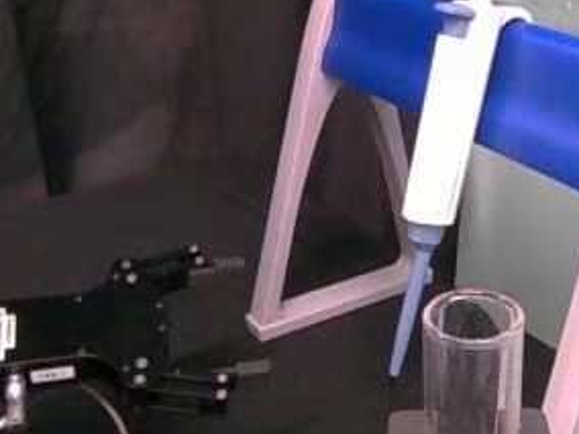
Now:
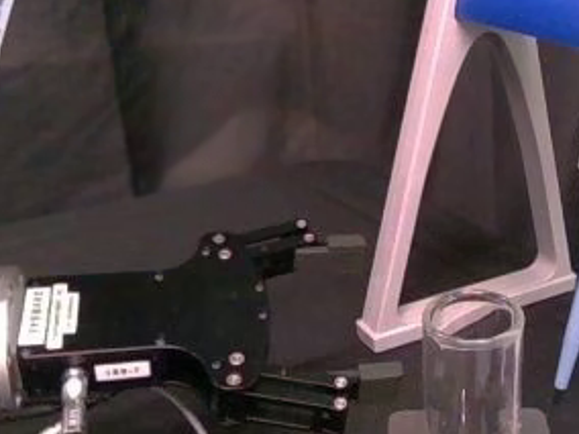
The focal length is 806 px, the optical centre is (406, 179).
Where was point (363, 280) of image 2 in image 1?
[249, 283]
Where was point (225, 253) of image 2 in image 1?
[131, 277]
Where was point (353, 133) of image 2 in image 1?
[249, 133]
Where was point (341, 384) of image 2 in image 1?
[222, 379]
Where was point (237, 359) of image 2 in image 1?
[142, 363]
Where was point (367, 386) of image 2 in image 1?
[243, 379]
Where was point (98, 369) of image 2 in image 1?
[33, 374]
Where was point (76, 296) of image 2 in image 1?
[13, 318]
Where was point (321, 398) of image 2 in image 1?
[207, 390]
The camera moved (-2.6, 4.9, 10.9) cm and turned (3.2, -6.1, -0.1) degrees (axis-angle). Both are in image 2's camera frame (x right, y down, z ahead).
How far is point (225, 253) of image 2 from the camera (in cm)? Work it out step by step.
Same point in image 1: (131, 277)
Lens distortion: small
Corrected for the turn = (131, 277) rotated by (-3.2, 6.1, 0.1) degrees = (222, 319)
Disparity in y = 319 - 253 = 66 px
Pixels from centre = 319 - 179 = 140 px
Depth = (focal length * move down - pixels from centre * move ahead) / disparity = (806 * 4.9 - 140 * 10.9) / 66 = (3949.4 - 1526) / 66 = 2423.4 / 66 = 36.7 cm
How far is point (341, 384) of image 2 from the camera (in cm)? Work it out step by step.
Same point in image 1: (222, 379)
Lens distortion: small
Corrected for the turn = (222, 379) rotated by (-3.2, 6.1, 0.1) degrees = (308, 423)
Disparity in y = 423 - 384 = 39 px
Pixels from centre = 423 - 179 = 244 px
Depth = (focal length * move down - pixels from centre * move ahead) / disparity = (806 * 4.9 - 244 * 10.9) / 39 = (3949.4 - 2659.6) / 39 = 1289.8 / 39 = 33.1 cm
